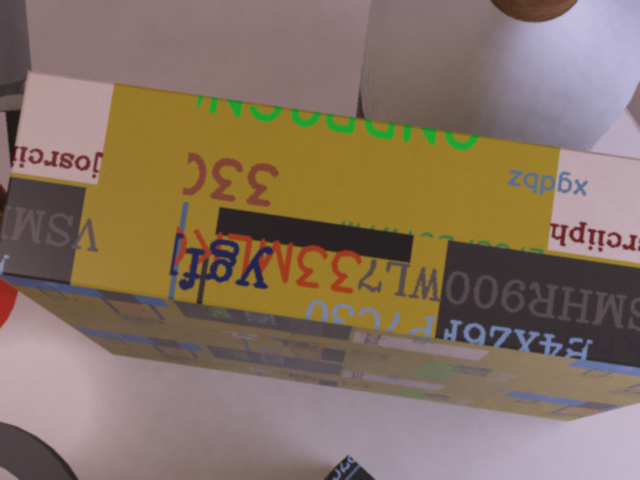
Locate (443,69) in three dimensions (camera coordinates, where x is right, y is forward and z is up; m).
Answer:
(0.037, 0.504, 0.051)

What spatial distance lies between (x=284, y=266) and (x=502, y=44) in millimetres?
90

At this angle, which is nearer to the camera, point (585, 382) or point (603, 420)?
point (585, 382)

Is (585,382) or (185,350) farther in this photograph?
(185,350)

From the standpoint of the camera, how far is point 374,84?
1.783 feet

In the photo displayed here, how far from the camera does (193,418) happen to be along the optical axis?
747 mm

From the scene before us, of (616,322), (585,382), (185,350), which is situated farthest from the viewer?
(185,350)

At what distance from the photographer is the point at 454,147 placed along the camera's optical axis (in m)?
0.47

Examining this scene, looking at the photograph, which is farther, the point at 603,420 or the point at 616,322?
the point at 603,420

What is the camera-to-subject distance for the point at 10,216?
468 mm

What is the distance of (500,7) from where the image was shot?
1.534 ft

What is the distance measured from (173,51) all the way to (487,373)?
0.28 metres

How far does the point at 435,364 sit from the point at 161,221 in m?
0.12

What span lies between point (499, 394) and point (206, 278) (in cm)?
20.9

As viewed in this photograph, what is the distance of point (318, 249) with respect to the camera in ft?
1.53

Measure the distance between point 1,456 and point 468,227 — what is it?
0.32 meters

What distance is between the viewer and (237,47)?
2.532 feet

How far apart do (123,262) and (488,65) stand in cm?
12.0

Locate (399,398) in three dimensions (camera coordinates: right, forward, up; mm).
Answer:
(35, 749, -70)

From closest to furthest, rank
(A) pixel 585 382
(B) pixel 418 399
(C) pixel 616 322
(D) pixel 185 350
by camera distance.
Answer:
1. (C) pixel 616 322
2. (A) pixel 585 382
3. (D) pixel 185 350
4. (B) pixel 418 399

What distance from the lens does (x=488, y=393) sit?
647 mm

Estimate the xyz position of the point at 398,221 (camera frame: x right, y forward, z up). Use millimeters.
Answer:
(22, 468, 5)

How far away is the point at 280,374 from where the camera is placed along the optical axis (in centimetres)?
71.6
